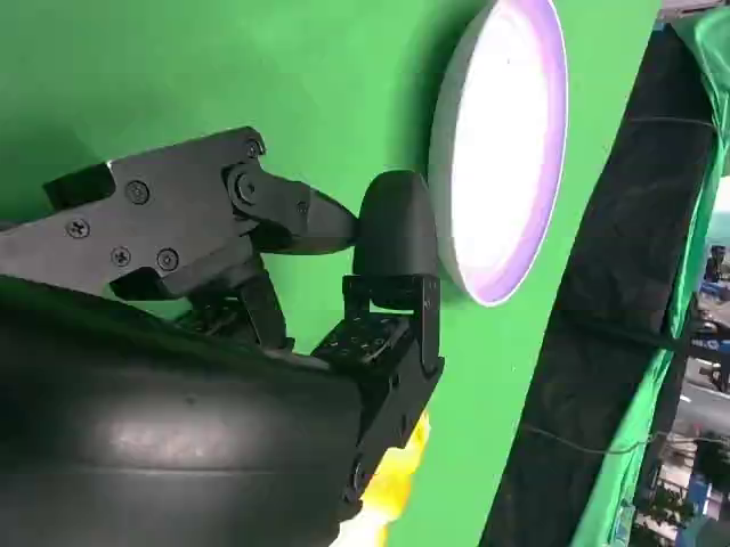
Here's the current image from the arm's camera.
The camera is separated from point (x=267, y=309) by 13 cm.
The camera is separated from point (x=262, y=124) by 17 cm.
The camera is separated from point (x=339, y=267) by 23 cm.
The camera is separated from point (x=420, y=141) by 26 cm.
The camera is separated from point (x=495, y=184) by 35 cm.
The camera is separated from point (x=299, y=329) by 22 cm.
